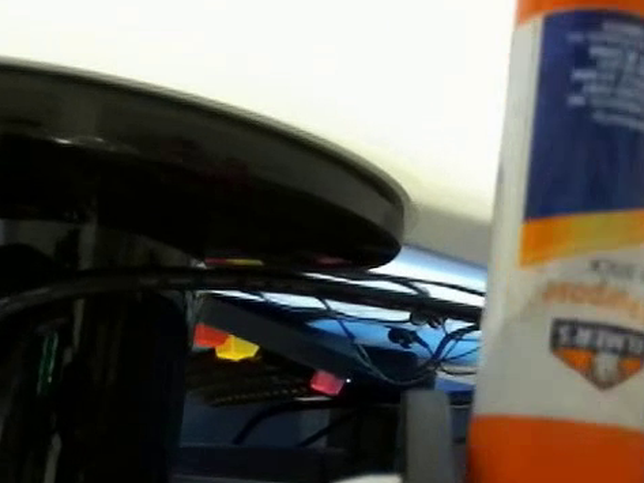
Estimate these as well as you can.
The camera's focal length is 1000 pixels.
From the lens, the surface at (548, 18) is about 6 inches away.
The surface at (86, 78) is at a depth of 11 inches.
The surface at (360, 112) has a depth from the camera of 11 inches.
The direct distance between the surface at (637, 95) and the surface at (360, 112) works out to 5 inches.
Comparing the surface at (101, 387) and the surface at (637, 95), the more distant object is the surface at (101, 387).
The surface at (86, 78) lies at a distance from the surface at (548, 18) of about 6 inches.
The camera is separated from the surface at (161, 342) by 14 inches.
